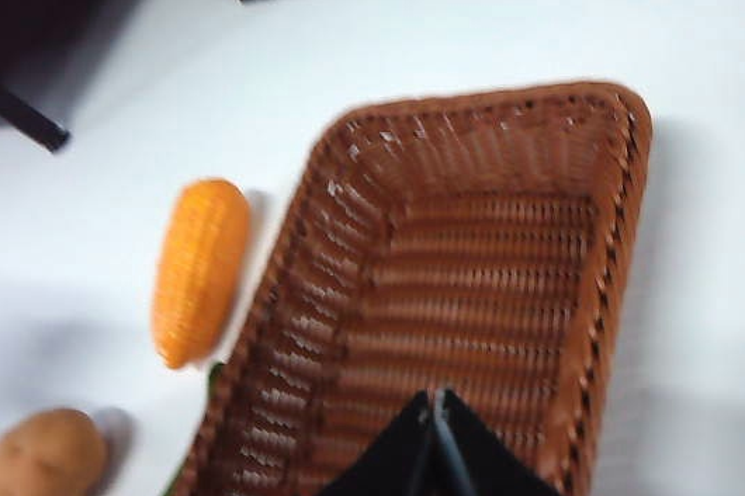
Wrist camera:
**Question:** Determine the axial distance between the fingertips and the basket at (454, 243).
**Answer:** approximately 25.6 cm

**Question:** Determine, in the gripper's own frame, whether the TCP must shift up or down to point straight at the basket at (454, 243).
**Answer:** down

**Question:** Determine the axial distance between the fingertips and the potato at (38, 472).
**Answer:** approximately 19.2 cm

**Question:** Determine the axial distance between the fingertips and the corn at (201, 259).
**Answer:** approximately 27.9 cm

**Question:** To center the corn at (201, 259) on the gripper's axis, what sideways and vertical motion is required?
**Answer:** 14.9 cm left and 5.9 cm down

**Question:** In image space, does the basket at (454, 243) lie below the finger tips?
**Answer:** no

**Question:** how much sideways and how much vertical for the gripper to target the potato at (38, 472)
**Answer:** 22.4 cm left and 15.7 cm down

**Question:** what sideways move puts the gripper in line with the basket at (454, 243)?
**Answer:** 1.1 cm right

